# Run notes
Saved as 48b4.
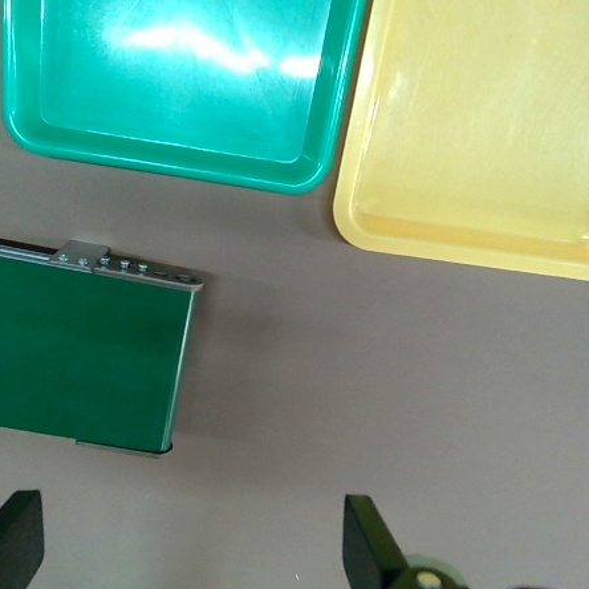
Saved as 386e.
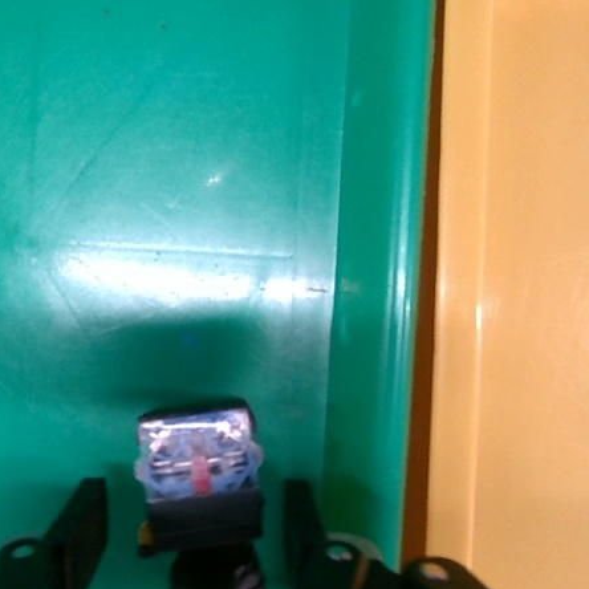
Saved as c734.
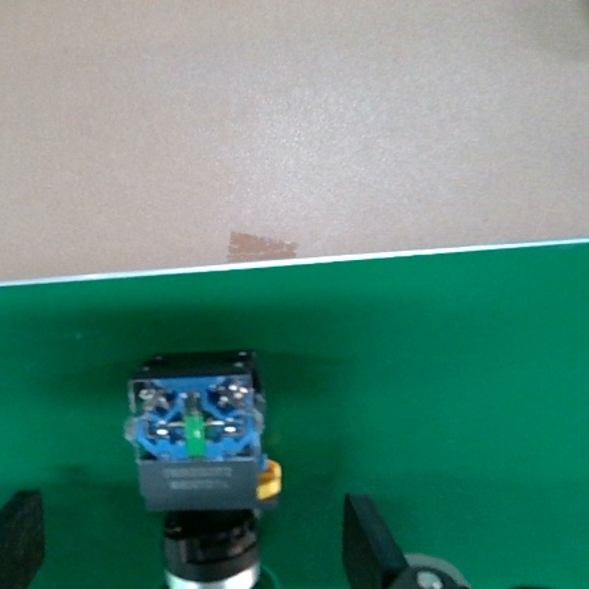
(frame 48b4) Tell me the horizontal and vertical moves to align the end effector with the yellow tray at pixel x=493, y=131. 221 millimetres right; 181 millimetres up
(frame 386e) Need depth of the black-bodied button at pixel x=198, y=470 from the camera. 149 millimetres
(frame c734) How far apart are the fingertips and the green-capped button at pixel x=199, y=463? 27 millimetres
